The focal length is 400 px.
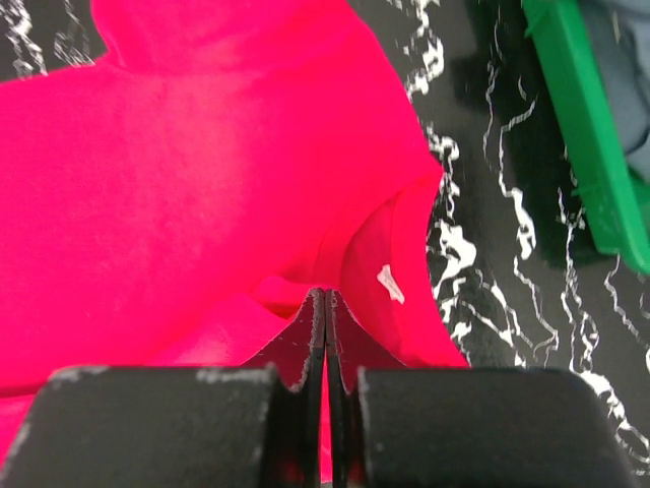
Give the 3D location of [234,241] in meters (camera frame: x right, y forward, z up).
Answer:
(-0.075, 0.314, 0.005)

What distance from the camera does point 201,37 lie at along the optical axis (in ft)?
1.04

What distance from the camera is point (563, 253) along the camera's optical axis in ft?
0.97

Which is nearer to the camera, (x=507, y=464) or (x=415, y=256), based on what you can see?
(x=507, y=464)

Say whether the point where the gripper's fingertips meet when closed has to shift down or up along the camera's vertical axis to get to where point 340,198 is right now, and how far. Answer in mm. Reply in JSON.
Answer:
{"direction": "up", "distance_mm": 58}

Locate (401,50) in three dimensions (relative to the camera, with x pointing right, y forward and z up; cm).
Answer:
(5.7, 31.2, 15.6)

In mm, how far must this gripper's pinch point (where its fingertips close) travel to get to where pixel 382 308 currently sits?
156

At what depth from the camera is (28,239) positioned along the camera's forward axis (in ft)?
1.08

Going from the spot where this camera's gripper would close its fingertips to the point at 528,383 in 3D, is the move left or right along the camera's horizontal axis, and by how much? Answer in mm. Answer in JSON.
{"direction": "right", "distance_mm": 19}

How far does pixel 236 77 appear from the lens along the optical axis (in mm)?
314

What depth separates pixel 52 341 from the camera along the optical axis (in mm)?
324

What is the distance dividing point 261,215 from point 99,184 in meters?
0.14

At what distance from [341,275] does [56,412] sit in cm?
27.8

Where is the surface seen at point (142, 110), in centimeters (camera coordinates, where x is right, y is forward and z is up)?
(-15.3, 32.4, 11.3)

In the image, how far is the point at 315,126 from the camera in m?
0.31

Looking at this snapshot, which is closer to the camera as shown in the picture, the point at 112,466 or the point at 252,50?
the point at 112,466

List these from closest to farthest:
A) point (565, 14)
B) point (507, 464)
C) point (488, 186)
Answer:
point (507, 464) → point (565, 14) → point (488, 186)

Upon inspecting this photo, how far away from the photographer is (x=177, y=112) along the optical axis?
1.054ft

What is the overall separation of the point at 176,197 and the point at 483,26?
0.28 metres

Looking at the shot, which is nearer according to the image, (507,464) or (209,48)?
(507,464)

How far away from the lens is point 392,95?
0.30 meters

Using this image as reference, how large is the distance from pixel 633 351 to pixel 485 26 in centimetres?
27.0

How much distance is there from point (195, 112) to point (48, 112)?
12.9 centimetres

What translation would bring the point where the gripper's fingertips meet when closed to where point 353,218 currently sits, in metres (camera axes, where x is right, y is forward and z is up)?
(0.021, 0.156, 0.042)

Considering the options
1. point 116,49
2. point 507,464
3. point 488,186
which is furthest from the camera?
point 116,49

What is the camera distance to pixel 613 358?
0.29 m

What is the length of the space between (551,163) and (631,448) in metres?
0.22
